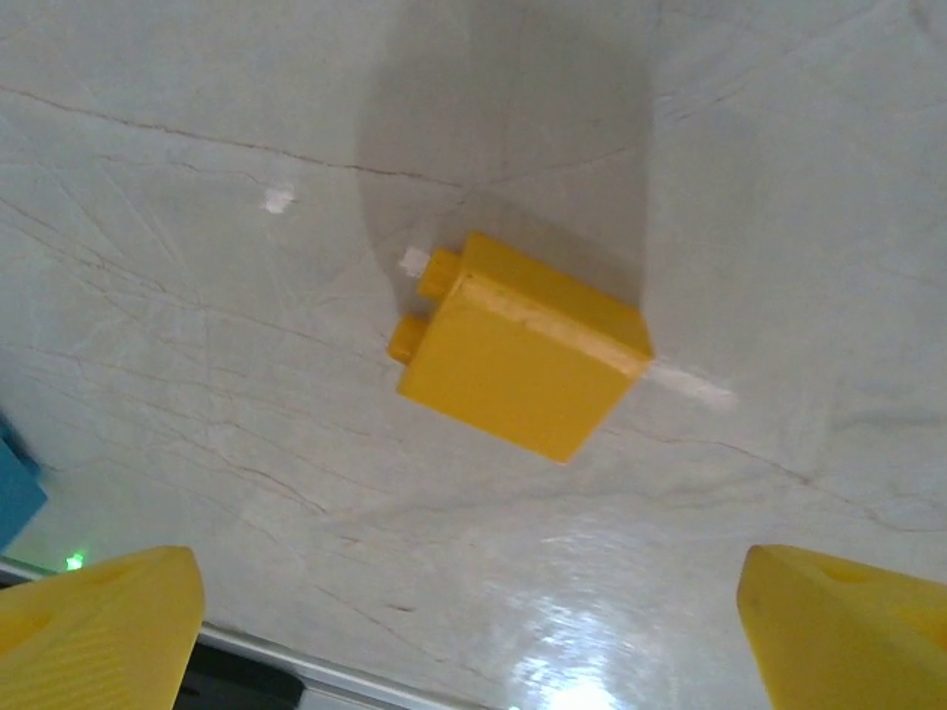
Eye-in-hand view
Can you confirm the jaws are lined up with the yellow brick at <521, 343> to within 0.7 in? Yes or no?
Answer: no
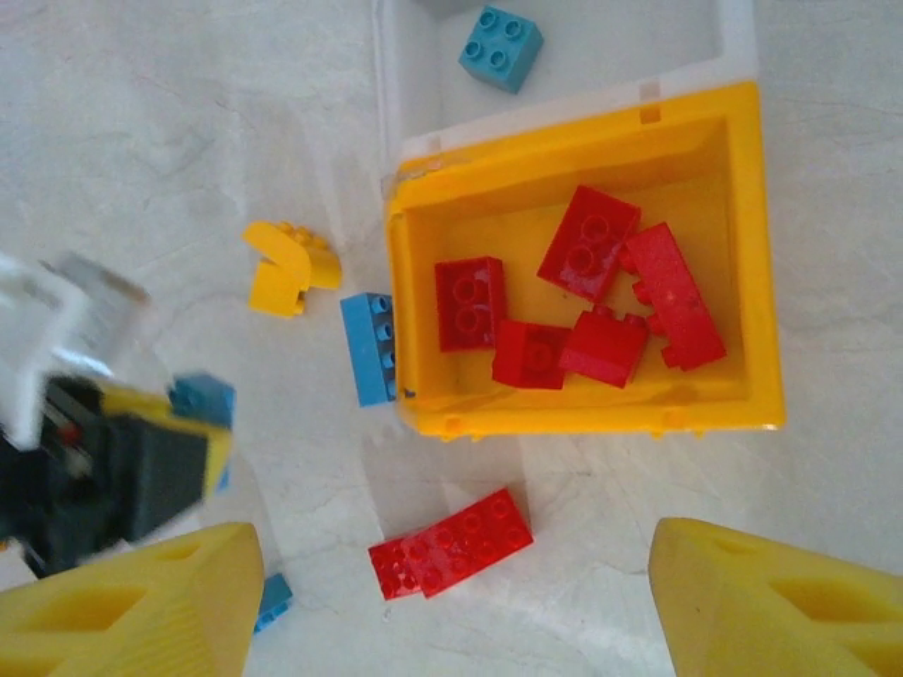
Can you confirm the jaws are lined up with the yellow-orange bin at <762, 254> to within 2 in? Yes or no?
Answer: no
